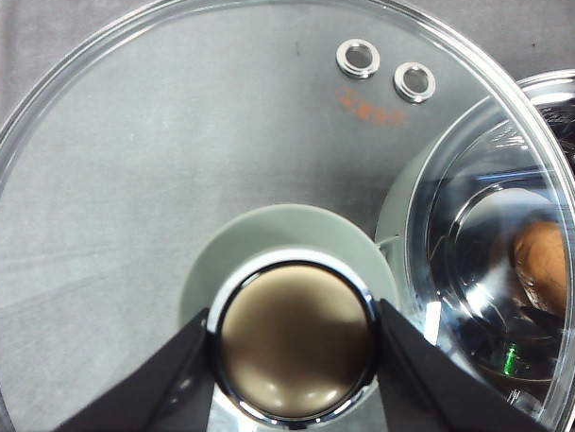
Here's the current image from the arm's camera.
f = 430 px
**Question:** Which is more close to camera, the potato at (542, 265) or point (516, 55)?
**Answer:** The potato at (542, 265).

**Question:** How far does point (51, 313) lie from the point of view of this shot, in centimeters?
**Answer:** Approx. 42.6 centimeters.

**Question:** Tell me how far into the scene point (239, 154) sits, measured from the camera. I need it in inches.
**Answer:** Approx. 17.2 inches.

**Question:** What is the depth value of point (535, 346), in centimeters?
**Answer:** Approx. 33.5 centimeters.

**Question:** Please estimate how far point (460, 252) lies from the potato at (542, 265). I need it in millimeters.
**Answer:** Approx. 70 millimeters.

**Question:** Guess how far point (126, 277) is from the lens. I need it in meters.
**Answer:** Approx. 0.427 meters.

